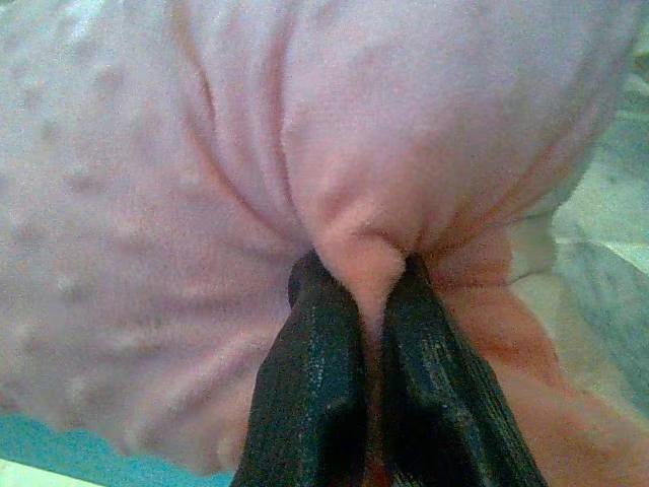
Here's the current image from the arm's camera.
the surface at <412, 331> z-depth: 0.068 m
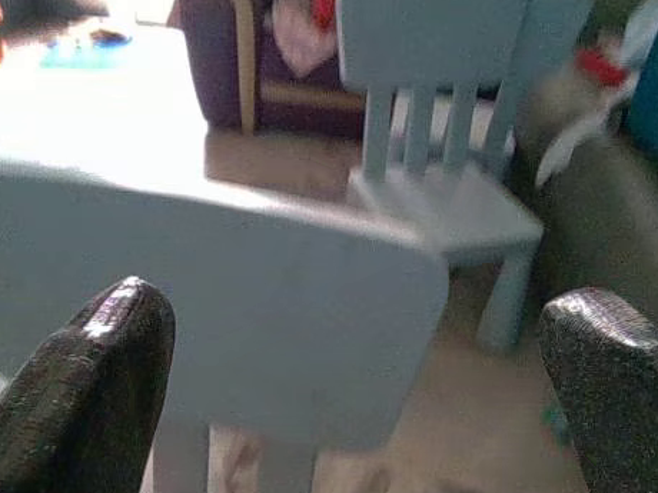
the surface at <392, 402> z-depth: 0.419 m
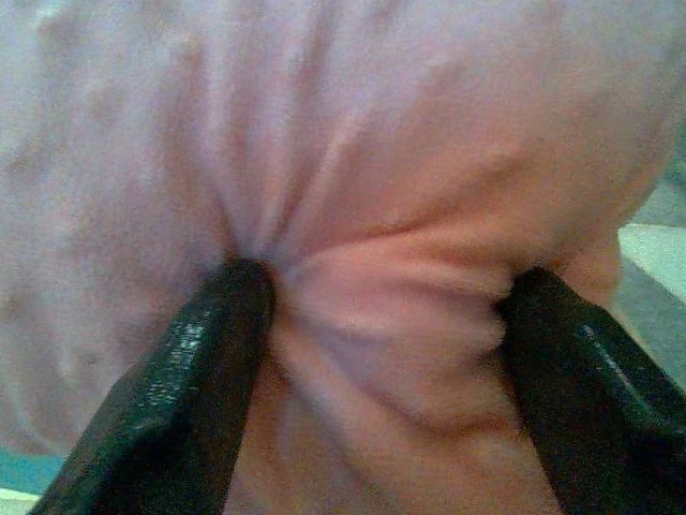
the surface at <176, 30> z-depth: 0.085 m
